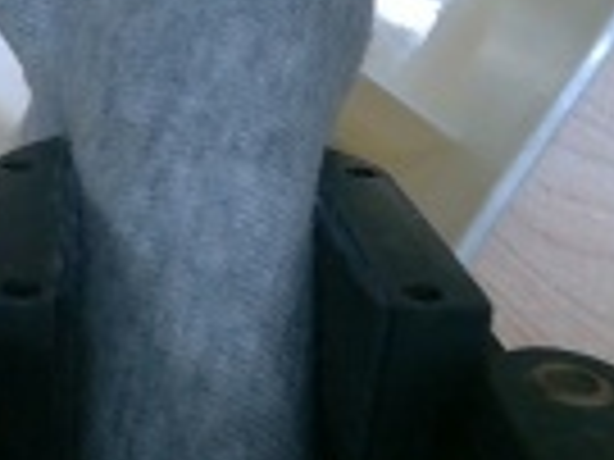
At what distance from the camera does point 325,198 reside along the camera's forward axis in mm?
94

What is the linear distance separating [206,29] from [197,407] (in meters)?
0.03

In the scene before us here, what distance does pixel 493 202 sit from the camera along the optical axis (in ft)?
0.44

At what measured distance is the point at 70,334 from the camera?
7.8 cm

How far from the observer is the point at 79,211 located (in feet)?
0.29

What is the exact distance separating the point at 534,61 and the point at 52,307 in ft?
0.34

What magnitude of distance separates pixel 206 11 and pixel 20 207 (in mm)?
24

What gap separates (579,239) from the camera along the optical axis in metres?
0.22

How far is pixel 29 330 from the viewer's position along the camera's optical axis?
2.80 inches

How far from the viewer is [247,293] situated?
8.4cm

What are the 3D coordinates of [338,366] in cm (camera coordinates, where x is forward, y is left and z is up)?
(8.5, -0.2, -1.1)

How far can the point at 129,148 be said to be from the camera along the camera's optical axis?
8.6 cm

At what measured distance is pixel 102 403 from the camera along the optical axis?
8.3 cm

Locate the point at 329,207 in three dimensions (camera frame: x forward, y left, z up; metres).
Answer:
(0.093, -0.002, 0.002)

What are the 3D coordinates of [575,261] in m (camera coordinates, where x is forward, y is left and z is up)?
(0.220, -0.053, -0.006)
